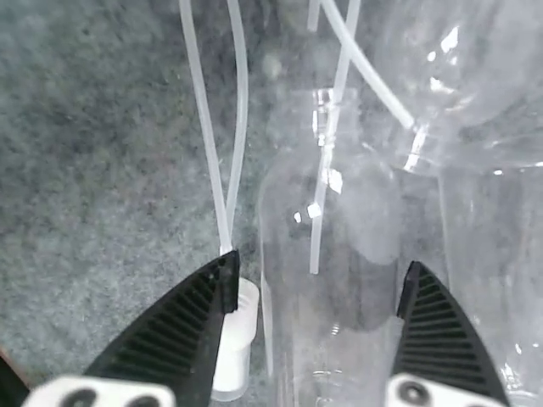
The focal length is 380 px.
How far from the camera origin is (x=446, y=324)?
0.10 m

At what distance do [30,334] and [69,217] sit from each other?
0.173 feet

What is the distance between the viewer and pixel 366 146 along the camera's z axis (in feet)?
0.43

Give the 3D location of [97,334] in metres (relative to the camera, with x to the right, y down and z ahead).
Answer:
(-0.070, 0.051, 0.149)

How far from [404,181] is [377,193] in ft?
0.03

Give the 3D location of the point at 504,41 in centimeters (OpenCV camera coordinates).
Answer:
(7.3, -5.2, 12.4)

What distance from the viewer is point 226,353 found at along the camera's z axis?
0.499ft

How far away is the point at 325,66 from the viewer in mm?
125

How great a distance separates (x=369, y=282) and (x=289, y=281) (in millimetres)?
31

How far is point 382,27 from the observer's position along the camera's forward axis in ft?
0.40

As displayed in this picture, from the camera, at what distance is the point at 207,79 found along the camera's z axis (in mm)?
125

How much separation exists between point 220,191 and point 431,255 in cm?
8.2

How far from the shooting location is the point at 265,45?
0.403 ft

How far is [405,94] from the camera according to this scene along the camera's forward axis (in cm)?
12.8

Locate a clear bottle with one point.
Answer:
(340,288)
